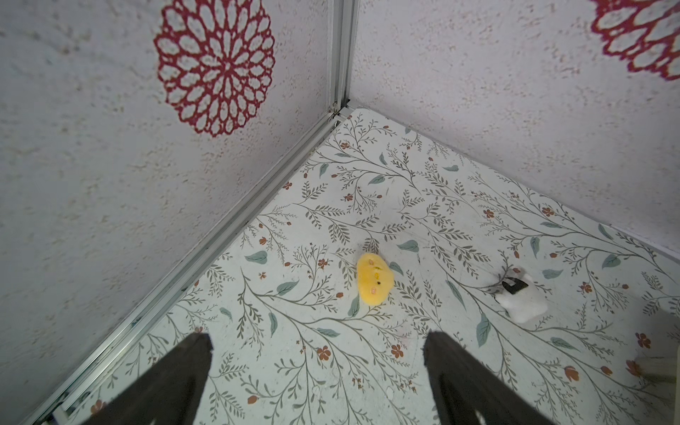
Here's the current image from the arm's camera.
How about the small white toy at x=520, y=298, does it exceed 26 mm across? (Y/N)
Y.
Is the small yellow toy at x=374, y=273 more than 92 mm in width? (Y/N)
N.
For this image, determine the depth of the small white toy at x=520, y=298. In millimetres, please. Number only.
293
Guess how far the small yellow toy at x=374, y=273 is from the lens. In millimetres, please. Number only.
308
